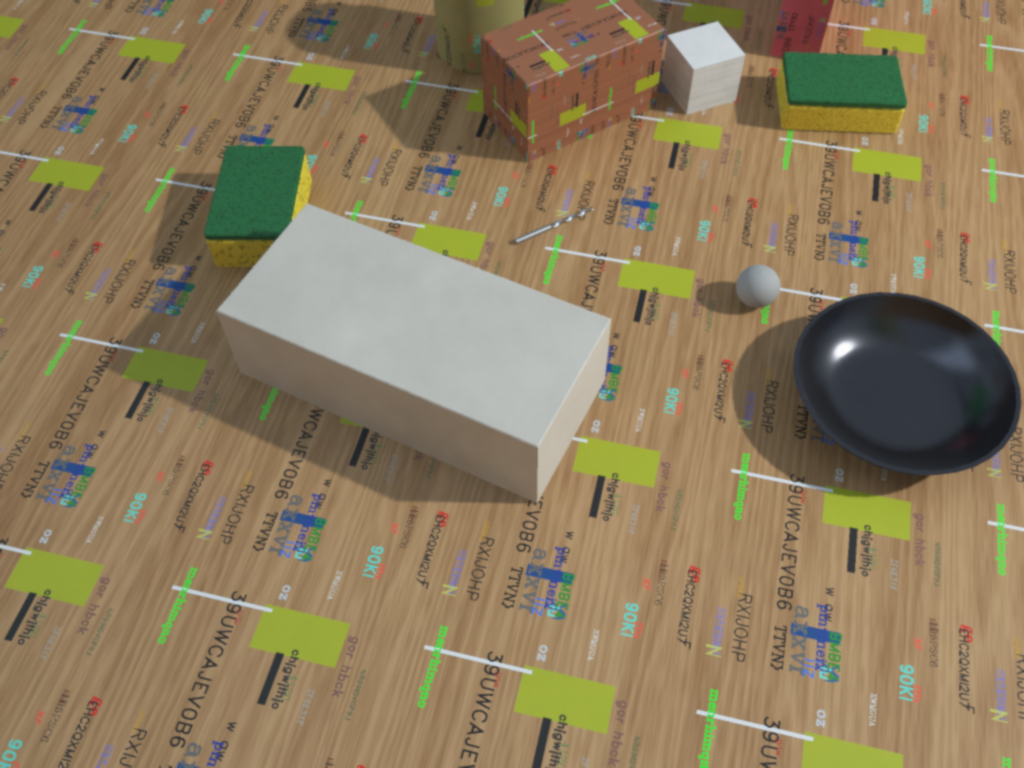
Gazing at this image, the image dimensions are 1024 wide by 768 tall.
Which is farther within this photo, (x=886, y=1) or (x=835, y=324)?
(x=886, y=1)

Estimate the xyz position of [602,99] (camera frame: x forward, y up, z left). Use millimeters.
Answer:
(795, 221, -70)

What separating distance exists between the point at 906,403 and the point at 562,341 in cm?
23.4

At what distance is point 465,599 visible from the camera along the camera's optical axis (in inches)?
23.58

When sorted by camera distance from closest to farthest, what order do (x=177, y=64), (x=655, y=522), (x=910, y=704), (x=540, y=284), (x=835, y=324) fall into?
(x=910, y=704), (x=655, y=522), (x=835, y=324), (x=540, y=284), (x=177, y=64)

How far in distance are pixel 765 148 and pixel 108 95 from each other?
54.1cm

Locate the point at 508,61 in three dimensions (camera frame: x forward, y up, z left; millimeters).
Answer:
(756, 238, 3)

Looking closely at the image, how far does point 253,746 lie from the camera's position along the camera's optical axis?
1.814 feet

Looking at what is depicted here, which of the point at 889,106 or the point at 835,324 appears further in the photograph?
the point at 889,106

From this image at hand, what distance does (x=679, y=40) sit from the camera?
815 mm

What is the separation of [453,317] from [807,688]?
0.296 metres

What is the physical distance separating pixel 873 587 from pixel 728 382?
161 mm

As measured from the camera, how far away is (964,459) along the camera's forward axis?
62.6 cm

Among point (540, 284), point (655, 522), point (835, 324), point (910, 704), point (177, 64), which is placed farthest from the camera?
point (177, 64)

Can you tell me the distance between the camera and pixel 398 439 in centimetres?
65.6

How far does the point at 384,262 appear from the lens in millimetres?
657

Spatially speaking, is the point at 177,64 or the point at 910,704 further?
the point at 177,64

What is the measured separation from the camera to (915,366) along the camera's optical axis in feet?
2.243

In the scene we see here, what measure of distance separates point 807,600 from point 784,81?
16.97 inches

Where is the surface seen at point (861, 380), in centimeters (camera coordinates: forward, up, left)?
(67.8, 0.2, -23.1)

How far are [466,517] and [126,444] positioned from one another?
0.746ft

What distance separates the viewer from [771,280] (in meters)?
0.697

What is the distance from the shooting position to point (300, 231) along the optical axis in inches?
26.49
